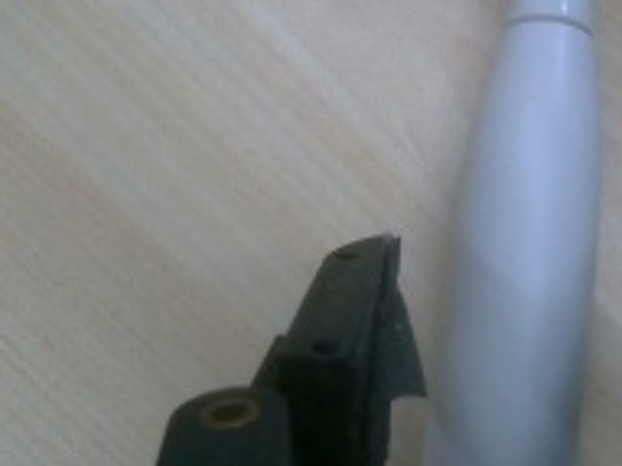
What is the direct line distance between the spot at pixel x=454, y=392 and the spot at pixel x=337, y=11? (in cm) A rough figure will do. The spot at pixel x=454, y=392 and the spot at pixel x=337, y=11 are 8 cm apart.
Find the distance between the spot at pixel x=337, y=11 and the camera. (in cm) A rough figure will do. Measured from the camera, the spot at pixel x=337, y=11 is 15 cm away.
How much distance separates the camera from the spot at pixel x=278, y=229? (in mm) The spot at pixel x=278, y=229 appears at a camera distance of 143 mm.
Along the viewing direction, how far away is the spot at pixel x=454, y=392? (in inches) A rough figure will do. The range from the camera to the spot at pixel x=454, y=392 is 5 in.
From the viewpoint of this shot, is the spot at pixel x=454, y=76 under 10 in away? yes
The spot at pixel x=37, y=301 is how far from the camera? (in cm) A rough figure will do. The distance between the lens and the spot at pixel x=37, y=301 is 15 cm.
